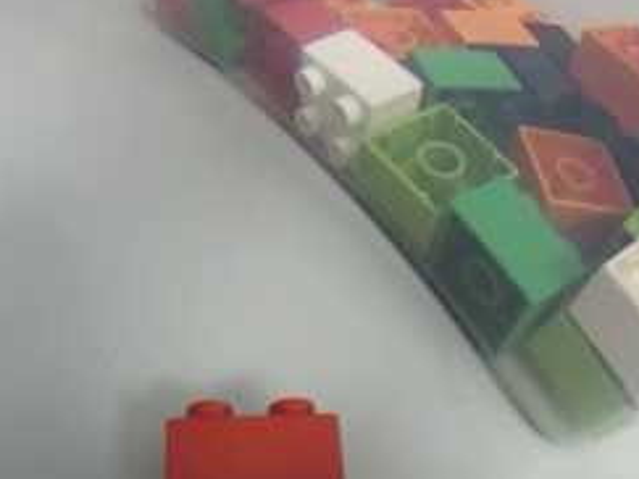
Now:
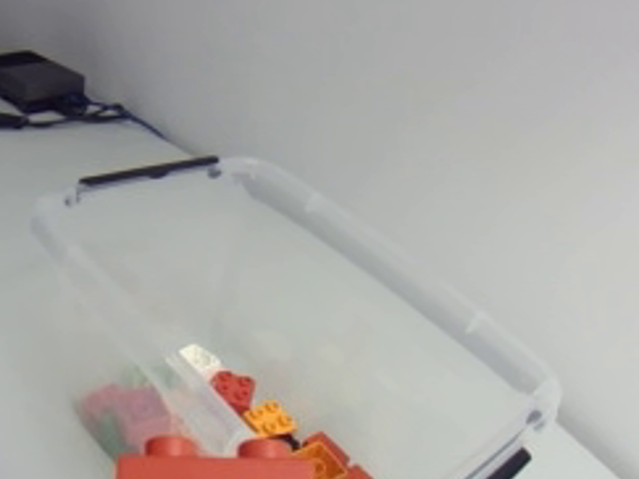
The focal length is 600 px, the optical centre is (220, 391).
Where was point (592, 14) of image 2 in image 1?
out of view
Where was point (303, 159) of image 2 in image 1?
out of view
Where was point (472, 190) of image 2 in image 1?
out of view
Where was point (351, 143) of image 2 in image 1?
out of view
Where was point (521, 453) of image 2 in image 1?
out of view
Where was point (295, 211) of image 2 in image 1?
out of view
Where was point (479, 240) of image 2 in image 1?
out of view
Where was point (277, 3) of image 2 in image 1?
out of view
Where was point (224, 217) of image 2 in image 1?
out of view
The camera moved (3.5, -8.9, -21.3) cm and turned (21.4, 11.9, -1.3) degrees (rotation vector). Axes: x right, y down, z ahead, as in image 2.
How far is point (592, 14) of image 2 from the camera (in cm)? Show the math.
Match in image 1: out of view, so can't triangulate
Depth: about 36.6 cm
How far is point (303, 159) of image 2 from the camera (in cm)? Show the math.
Match in image 1: out of view, so can't triangulate
Depth: about 70.3 cm
